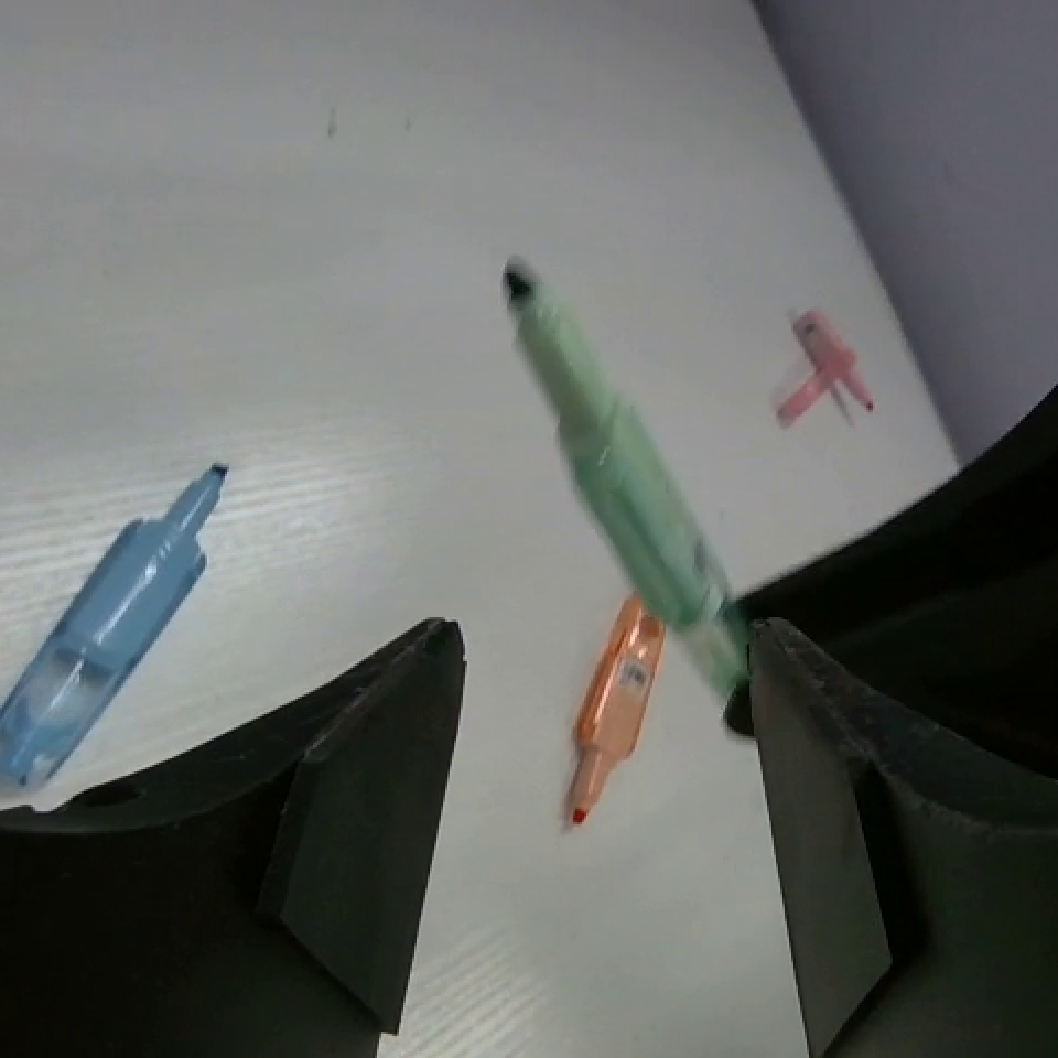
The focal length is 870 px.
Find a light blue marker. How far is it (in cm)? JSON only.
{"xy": [137, 585], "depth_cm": 25.9}
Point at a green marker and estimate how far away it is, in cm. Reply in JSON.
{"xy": [622, 479], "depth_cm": 15.6}
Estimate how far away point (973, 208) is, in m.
0.69
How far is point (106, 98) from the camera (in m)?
0.31
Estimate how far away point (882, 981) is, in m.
0.07
